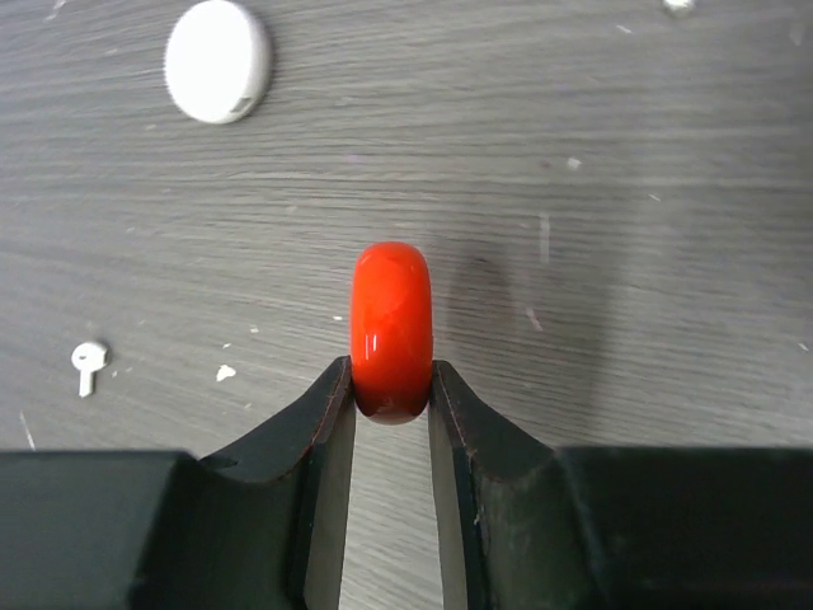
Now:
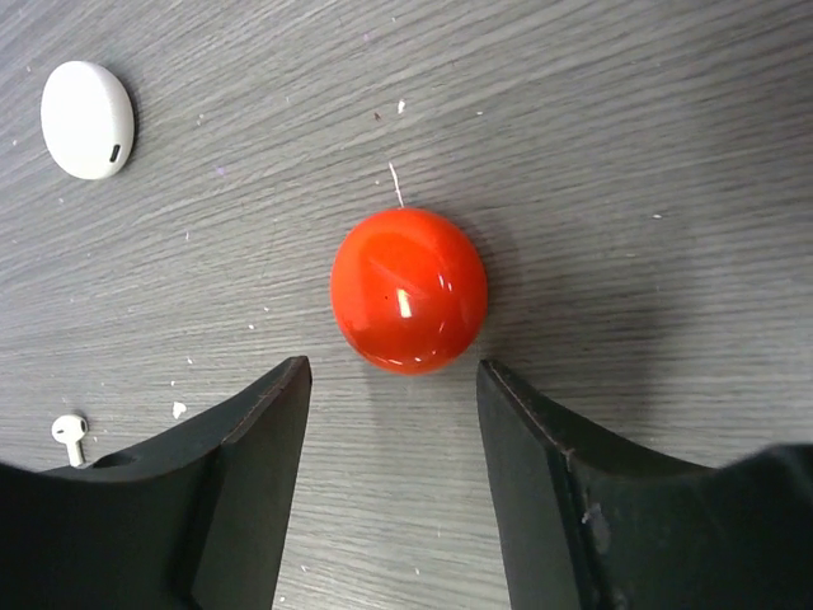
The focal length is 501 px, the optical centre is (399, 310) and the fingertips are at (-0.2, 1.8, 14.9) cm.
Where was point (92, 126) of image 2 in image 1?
[225, 72]
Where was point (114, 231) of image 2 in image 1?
[206, 178]
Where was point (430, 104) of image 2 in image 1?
[604, 172]
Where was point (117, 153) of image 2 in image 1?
[244, 106]
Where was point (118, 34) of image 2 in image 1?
out of view
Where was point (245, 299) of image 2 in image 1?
[339, 290]
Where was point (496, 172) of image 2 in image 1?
[654, 257]
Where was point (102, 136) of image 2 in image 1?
[234, 85]
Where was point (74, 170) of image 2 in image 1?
[188, 107]
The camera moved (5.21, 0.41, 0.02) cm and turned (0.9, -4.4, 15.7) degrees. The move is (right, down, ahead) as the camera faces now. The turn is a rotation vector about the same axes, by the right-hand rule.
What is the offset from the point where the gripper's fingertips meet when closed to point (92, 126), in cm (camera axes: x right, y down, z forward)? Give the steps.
Match in image 1: (225, 72)
Lens distortion: small
Without the rotation = (225, 72) rotated by (-0.9, 4.4, -15.7) degrees = (213, 137)
Disparity in x = 213 - 92 = 121 px
Pixels from centre = 213 - 399 = -186 px
Depth = (focal length * move right - pixels from centre * move ahead) / disparity = (501 * 5.21 - (-186) * 0.02) / 121 = (2610.21 - (-3.72)) / 121 = 2613.93 / 121 = 21.6 cm
Right of the camera ≈ -13.5 cm
Down from the camera ≈ -8.0 cm
Offset = (right, down, depth) - fingertips = (-13.5, -8.0, 21.6) - (-0.2, 1.8, 14.9) = (-13.3, -9.8, 6.7) cm
Would closing now pinch that exact spot? no
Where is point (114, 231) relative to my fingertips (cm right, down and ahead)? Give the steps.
Match in image 1: (206, 178)
Lens distortion: small
Without the rotation = (206, 178) rotated by (-0.9, 4.4, -15.7) degrees = (223, 240)
Disparity in x = 223 - 114 = 109 px
Pixels from centre = 223 - 399 = -176 px
Depth = (focal length * move right - pixels from centre * move ahead) / disparity = (501 * 5.21 - (-176) * 0.02) / 109 = (2610.21 - (-3.52)) / 109 = 2613.73 / 109 = 24.0 cm
Right of the camera = (x - centre x) * depth / focal length = (114 - 399) * 24.0 / 501 = -13.7 cm
Down from the camera = (y - centre y) * depth / focal length = (231 - 310) * 24.0 / 501 = -3.8 cm
Offset = (right, down, depth) - fingertips = (-13.7, -3.8, 24.0) - (-0.2, 1.8, 14.9) = (-13.5, -5.6, 9.1) cm
Would closing now pinch that exact spot? no
